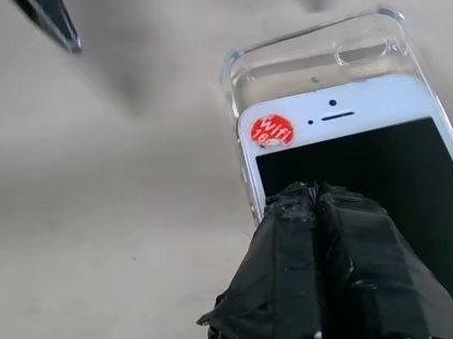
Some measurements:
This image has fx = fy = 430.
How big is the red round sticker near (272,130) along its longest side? Approx. 1.2 centimetres
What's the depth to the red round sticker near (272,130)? Approx. 11.9 centimetres
